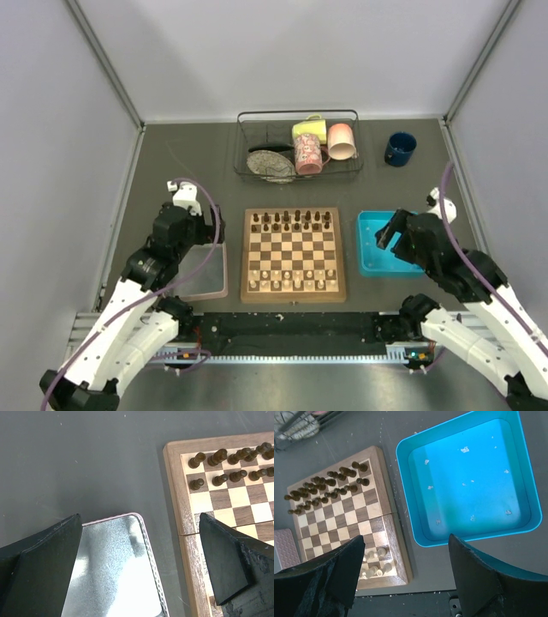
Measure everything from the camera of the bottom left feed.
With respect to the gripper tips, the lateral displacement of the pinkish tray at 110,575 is 0.04 metres to the left.
